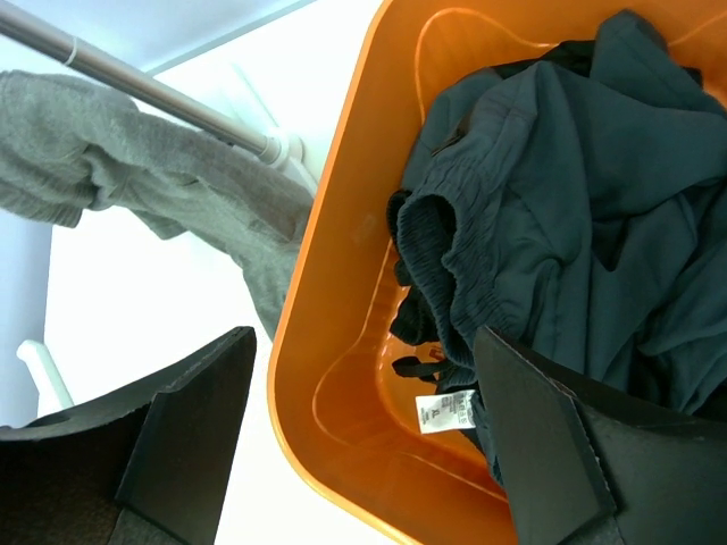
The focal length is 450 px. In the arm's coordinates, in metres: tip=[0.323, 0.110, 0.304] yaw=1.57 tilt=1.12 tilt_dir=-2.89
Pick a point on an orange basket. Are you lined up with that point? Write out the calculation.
Orange basket: at (342, 409)
Going straight down, the gripper lands at: (516, 351)
Gap right in the image ≈ -0.128 m
Gap up in the image ≈ -0.046 m
Image right, in the arm's axes = (cos(yaw), sin(yaw)) = (cos(1.57), sin(1.57)) = (0.001, 1.000)
Image up, in the arm's axes = (-sin(yaw), cos(yaw)) = (-1.000, 0.001)
Move = gap right × image right + gap up × image up = -0.128 × (0.001, 1.000) + (-0.046) × (-1.000, 0.001) = (0.046, -0.128) m
Target = tip + move = (0.323, 0.110) + (0.046, -0.128) = (0.369, -0.018) m
Length of the move = √(0.046² + (-0.128)²) = 0.136 m
Lined up (within 0.02 m)? 0.136 ≥ 0.02, so no
